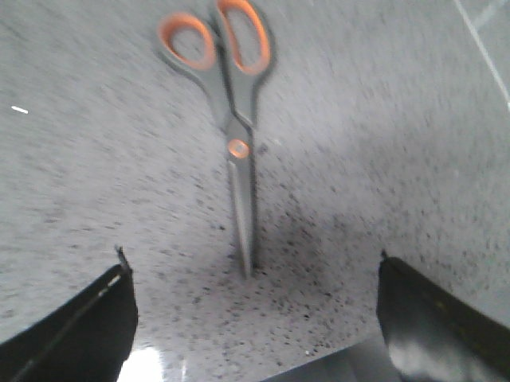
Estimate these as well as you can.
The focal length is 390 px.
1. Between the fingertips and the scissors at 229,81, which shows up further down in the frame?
The fingertips
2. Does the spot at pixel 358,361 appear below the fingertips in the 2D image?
Yes
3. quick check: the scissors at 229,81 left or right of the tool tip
left
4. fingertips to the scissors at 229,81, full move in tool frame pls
0.7 in to the left, 1.7 in up, 6.7 in forward
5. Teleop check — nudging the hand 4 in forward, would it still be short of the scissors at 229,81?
Yes
